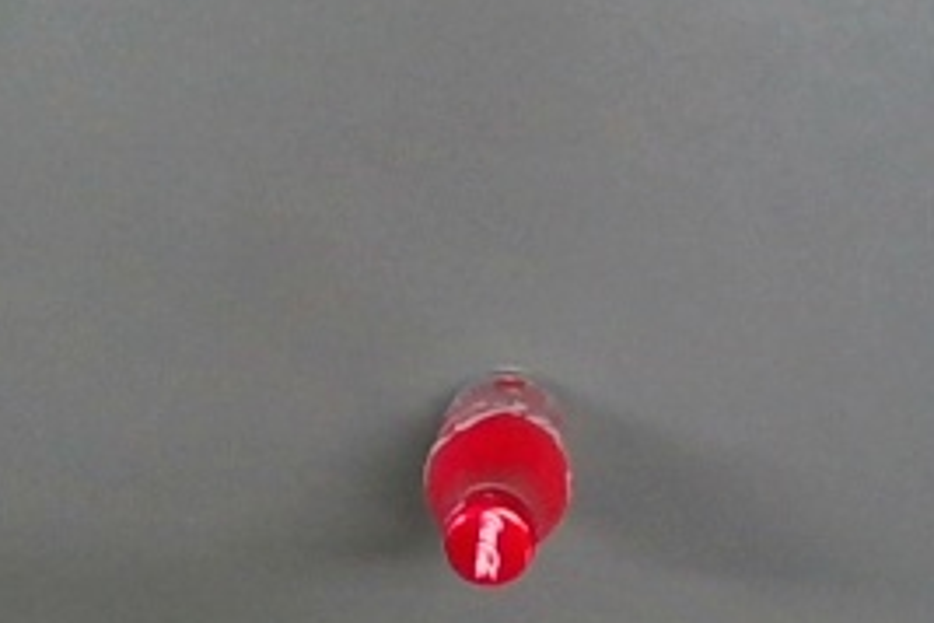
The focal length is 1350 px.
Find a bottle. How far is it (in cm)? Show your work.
Pixel: (498, 470)
Opposite edges: (425, 479), (568, 479)
Span in the image = 568 - 425 = 143 px
Physical span: about 4.9 cm
Distance = focal length * physical span / span in the image = 1350 * 4.9 / 143 = 46.3 cm
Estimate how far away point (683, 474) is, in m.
0.58
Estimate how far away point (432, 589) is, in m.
0.59
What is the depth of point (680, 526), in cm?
58.7
